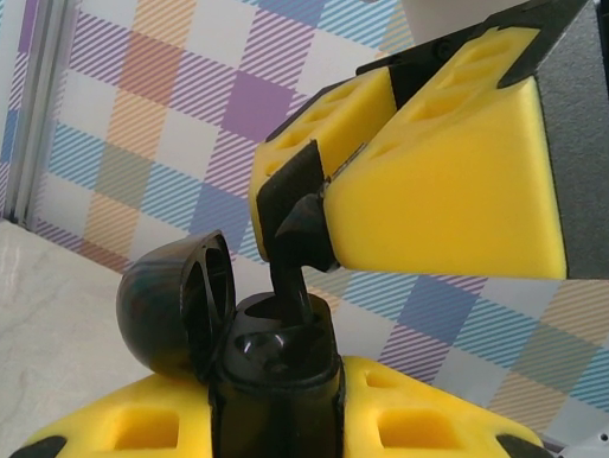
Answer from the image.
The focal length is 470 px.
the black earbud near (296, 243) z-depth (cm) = 8.9
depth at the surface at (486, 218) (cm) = 7.7
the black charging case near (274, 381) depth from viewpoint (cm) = 6.8
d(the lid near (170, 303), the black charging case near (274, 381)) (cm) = 1.9
